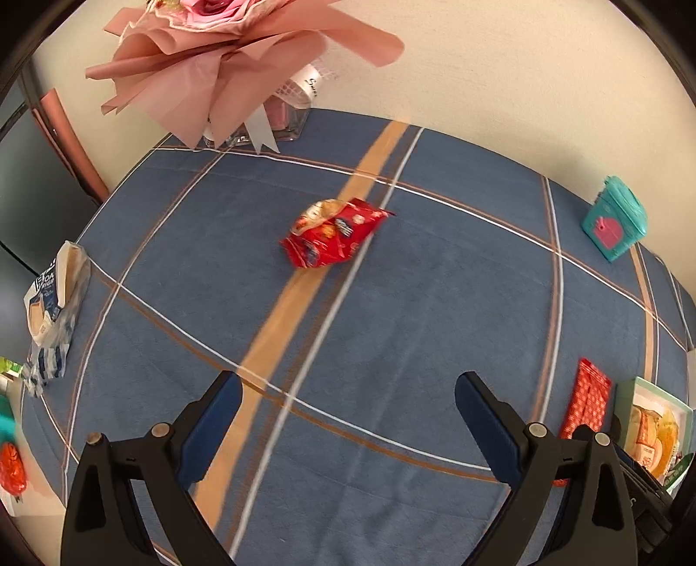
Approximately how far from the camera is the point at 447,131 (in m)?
0.31

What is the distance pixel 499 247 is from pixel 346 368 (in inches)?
7.17

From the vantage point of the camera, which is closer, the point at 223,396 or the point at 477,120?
the point at 223,396

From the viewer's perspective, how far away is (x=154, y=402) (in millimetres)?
170

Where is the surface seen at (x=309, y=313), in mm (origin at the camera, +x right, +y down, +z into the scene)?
(-28, 11, 204)

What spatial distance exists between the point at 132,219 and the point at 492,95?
19.69 inches

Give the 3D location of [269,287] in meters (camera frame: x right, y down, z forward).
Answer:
(-0.063, -0.010, 0.213)

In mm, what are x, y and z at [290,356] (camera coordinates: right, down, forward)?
(-41, 42, 190)

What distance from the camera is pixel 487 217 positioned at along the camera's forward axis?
0.789 feet

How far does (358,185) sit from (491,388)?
22.6cm

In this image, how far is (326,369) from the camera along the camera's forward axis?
18.6cm

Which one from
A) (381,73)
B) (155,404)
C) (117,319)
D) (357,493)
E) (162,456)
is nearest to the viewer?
(162,456)

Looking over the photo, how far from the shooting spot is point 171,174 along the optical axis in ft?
0.96

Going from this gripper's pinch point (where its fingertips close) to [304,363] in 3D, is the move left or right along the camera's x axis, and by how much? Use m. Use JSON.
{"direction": "left", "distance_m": 0.030}

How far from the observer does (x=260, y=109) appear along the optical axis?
0.22 meters

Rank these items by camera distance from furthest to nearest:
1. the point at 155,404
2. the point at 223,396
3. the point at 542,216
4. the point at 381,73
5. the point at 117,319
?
the point at 381,73 > the point at 542,216 > the point at 117,319 > the point at 155,404 > the point at 223,396

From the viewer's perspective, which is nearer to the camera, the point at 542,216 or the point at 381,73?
the point at 542,216

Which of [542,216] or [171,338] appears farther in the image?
[542,216]

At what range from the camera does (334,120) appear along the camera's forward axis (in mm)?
323

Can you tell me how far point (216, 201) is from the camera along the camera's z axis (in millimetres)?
259

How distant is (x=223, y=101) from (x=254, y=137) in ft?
0.24

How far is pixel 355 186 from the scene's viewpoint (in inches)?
10.16

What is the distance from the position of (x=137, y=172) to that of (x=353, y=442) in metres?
0.50

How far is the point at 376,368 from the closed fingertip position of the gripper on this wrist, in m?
0.06

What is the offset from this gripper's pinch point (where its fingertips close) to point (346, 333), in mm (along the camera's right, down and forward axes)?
(0, -10, 67)

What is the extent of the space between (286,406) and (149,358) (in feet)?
0.44

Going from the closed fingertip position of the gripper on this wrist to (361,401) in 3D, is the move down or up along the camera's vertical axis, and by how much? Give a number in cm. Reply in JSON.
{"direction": "down", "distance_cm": 3.6}
